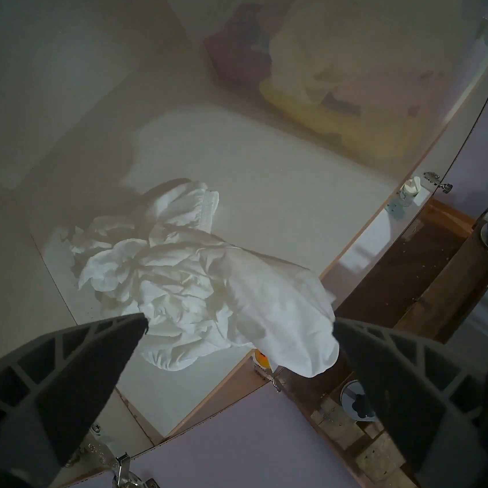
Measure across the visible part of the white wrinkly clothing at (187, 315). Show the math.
Actual size ≈ 15.0 cm
Edges: (149, 362), (243, 249)
Size in the image = √((243 - 149)² + (362 - 249)²) = 147 px
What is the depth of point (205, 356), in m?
0.29
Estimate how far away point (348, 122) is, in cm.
29.1
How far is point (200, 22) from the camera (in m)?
0.32
